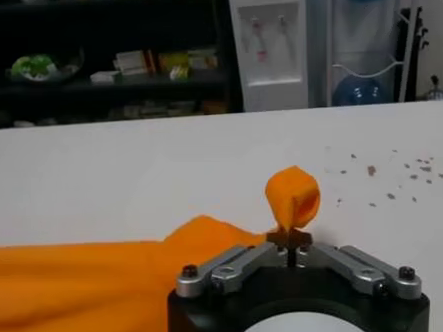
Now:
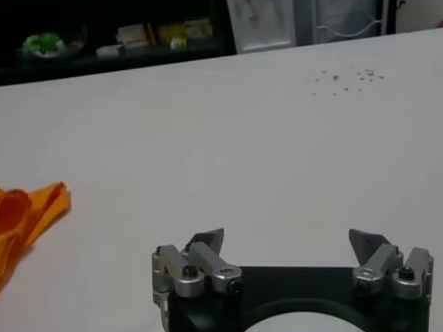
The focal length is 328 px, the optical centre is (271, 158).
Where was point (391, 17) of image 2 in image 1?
[413, 59]
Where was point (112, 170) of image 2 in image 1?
out of view
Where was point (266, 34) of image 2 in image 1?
[275, 70]
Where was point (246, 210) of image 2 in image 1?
out of view
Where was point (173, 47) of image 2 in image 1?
[173, 78]
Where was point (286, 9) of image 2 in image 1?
[299, 45]
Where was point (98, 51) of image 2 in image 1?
[92, 77]
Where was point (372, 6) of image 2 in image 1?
[393, 45]
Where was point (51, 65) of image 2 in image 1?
[42, 88]
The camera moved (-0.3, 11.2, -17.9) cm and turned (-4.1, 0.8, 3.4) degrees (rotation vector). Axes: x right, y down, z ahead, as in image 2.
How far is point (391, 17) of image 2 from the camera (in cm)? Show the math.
In image 1: (413, 59)
Lens distortion: small
Without the rotation = (413, 59) rotated by (4.1, -0.8, -3.4) degrees = (404, 25)
Shift in x = 404 - 391 = 13 px
Pixels from centre = 404 - 271 = 133 px
Depth = (focal length × move right - pixels from centre × move ahead) / shift = (328 × (-0.3) - 133 × (-17.9)) / 13 = (-98.4 - (-2380.7)) / 13 = 2282.3 / 13 = 175.6 cm
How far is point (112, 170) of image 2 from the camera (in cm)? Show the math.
In image 1: out of view, so can't triangulate
Estimated depth ≈ 41.0 cm
